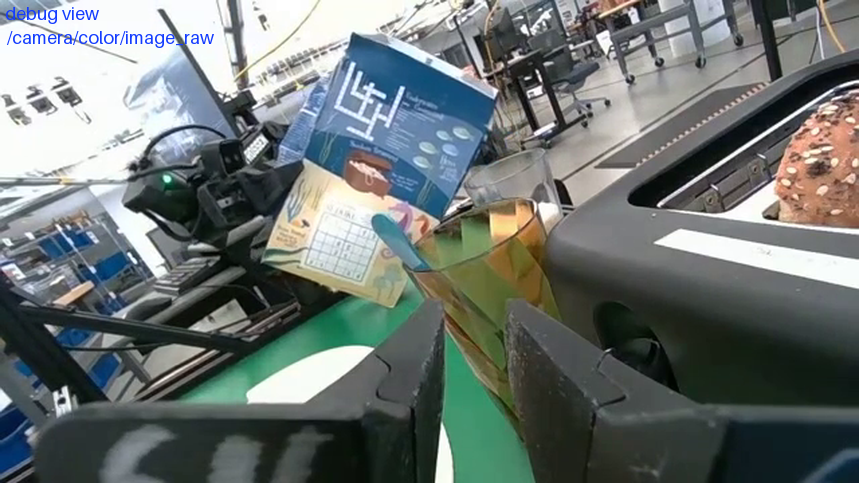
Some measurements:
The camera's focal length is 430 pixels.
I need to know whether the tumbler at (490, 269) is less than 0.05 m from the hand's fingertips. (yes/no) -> no
